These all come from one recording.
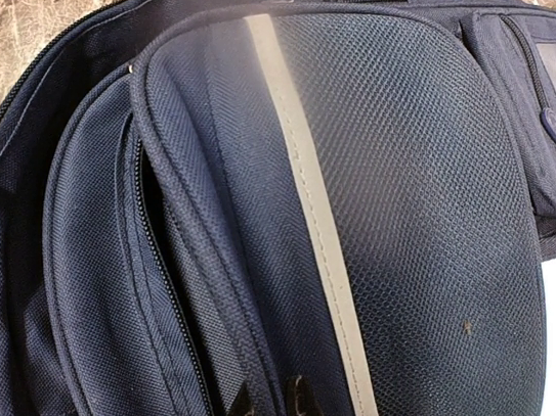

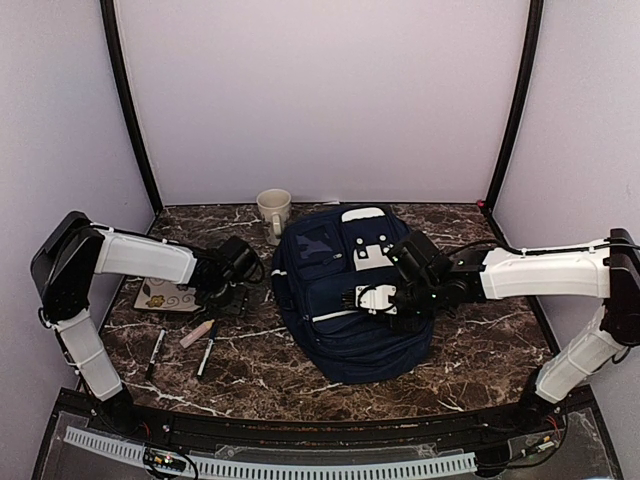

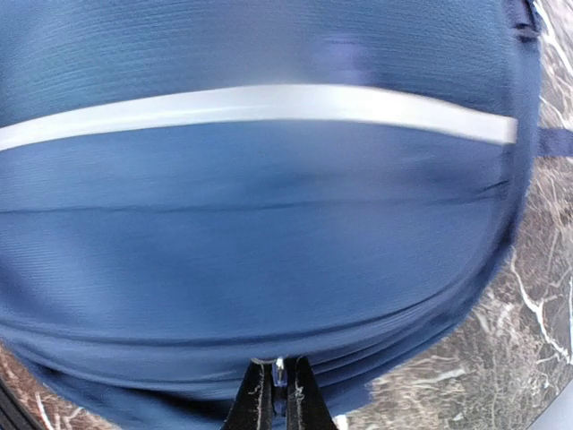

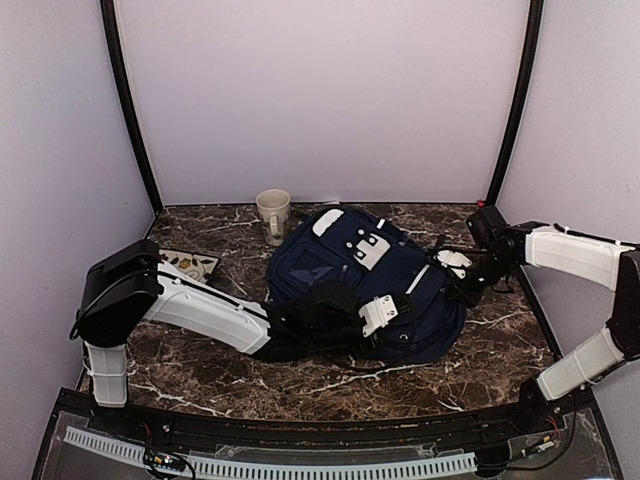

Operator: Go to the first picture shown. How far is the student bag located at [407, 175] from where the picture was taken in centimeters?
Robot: 11.6 cm
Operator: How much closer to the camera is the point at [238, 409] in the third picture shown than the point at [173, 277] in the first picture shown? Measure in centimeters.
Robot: 3.6 cm
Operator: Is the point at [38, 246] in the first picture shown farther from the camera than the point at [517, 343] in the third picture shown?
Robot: No
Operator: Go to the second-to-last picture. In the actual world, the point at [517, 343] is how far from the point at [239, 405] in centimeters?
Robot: 22.5 cm
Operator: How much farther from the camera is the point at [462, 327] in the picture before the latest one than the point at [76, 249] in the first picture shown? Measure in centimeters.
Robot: 7.2 cm
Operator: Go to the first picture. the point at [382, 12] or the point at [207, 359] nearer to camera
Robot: The point at [207, 359]
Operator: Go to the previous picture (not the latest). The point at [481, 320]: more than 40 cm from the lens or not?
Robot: No
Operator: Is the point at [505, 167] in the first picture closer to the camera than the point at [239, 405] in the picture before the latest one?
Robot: No
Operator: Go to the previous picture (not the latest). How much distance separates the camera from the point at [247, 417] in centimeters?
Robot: 6.1 cm
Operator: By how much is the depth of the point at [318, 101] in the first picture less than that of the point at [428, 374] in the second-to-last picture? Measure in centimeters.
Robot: 5.9 cm
